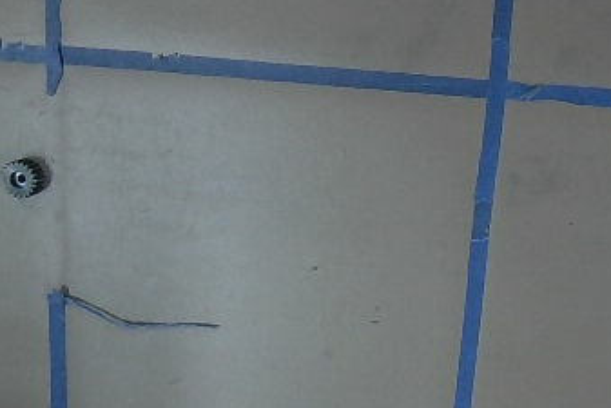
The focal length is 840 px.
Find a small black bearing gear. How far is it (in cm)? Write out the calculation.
Position in the image: (28, 173)
Edge pixels: (4, 184), (48, 169)
Apparent size = √((48 − 4)² + (184 − 169)²) = 46 px
Physical size ≈ 2.6 cm
Depth = focal length × physical size ÷ apparent size = 840 × 2.6 ÷ 46 = 47.5 cm
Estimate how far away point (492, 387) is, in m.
0.503
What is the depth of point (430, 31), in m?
0.454
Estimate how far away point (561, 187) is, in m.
0.471
